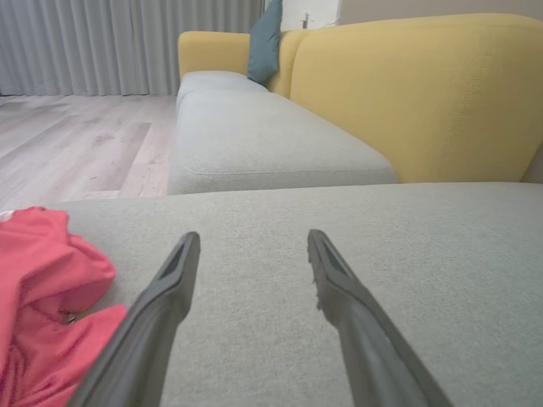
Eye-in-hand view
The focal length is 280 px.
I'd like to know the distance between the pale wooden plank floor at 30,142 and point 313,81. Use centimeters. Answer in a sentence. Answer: From the pale wooden plank floor at 30,142 to point 313,81 it is 176.4cm.
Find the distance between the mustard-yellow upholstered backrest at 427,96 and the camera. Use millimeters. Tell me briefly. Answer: The mustard-yellow upholstered backrest at 427,96 sits 673mm from the camera.
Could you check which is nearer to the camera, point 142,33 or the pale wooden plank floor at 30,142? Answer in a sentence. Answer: Out of point 142,33 and the pale wooden plank floor at 30,142, closest to the camera is the pale wooden plank floor at 30,142.
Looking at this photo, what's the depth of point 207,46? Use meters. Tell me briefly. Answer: Looking through the camera, point 207,46 is about 2.502m away.
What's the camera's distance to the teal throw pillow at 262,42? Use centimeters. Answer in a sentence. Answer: In this image, the depth of the teal throw pillow at 262,42 is roughly 174.9cm.
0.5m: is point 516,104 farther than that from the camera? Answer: yep
